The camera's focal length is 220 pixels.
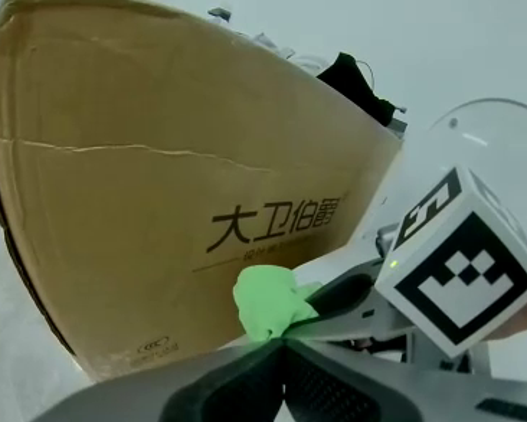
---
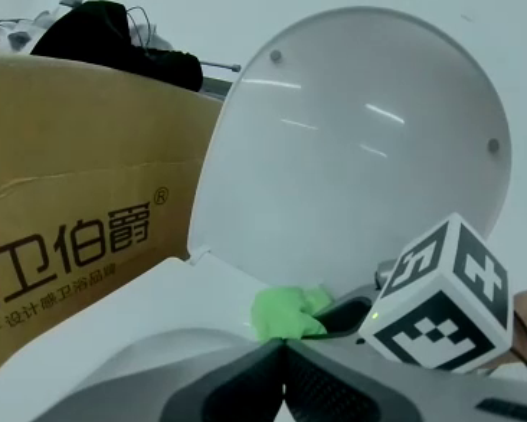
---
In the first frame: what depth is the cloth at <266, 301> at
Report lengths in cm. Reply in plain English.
17.5 cm from the camera.
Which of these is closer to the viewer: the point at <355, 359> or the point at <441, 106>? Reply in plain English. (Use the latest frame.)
The point at <355, 359> is closer to the camera.
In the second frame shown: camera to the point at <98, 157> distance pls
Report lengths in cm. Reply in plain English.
It's about 24.4 cm away.
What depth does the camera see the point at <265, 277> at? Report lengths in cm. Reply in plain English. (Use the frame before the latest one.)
19.2 cm from the camera.
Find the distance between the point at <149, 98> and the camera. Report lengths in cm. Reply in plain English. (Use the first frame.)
Looks like 16.3 cm.
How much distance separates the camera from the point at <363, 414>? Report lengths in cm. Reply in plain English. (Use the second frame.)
About 4.8 cm from the camera.
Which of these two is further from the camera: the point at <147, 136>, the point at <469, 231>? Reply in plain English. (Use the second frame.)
the point at <147, 136>
